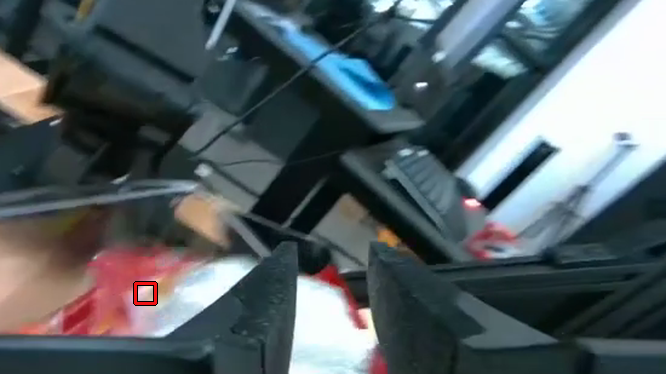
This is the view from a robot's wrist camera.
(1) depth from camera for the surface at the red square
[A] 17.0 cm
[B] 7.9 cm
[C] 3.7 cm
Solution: A
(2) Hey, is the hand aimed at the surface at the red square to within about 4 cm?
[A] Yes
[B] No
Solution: B
